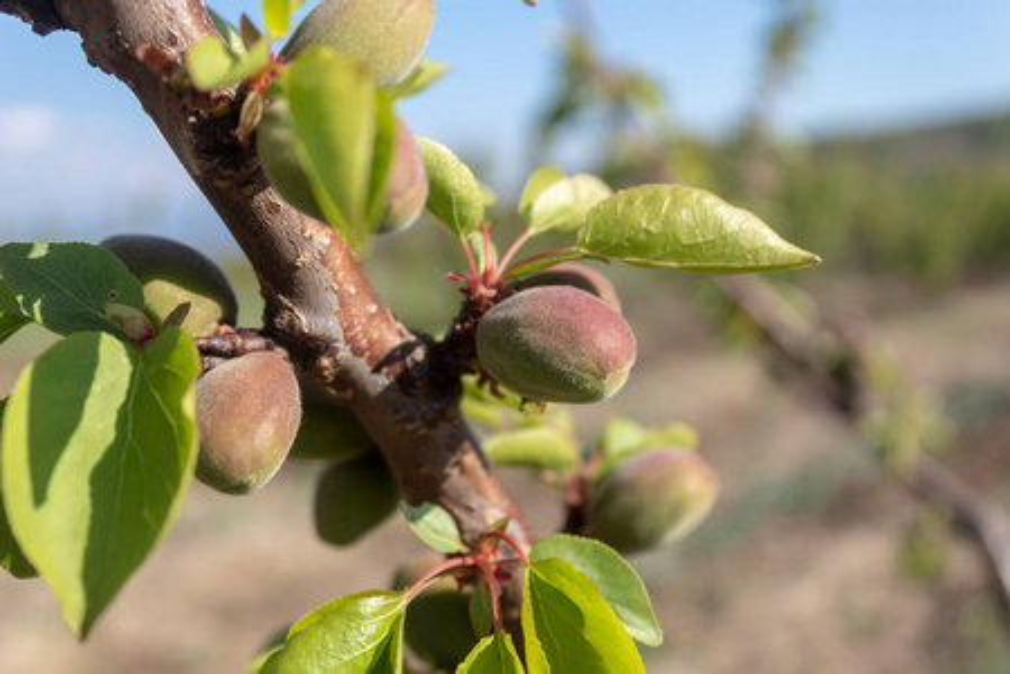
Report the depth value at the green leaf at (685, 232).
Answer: 8.3 inches.
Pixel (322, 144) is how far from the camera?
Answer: 6.0 inches.
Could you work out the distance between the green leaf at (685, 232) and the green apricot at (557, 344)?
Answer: 1.1 inches.
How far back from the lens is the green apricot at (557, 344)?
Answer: 8.2 inches.
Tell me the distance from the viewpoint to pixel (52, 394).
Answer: 6.8 inches.
